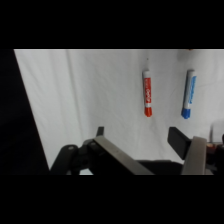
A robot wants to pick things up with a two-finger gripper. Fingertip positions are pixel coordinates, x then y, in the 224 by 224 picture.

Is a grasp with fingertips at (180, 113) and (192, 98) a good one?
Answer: No

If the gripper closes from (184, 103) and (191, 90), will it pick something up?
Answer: No

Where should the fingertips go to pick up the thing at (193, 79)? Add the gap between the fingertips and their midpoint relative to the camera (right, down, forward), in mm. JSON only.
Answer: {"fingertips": [[180, 95], [196, 95]], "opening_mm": 38, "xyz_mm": [199, -46, 316]}

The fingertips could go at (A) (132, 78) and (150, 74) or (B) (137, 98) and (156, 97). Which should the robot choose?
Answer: B

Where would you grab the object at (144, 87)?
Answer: [[139, 95], [155, 93]]

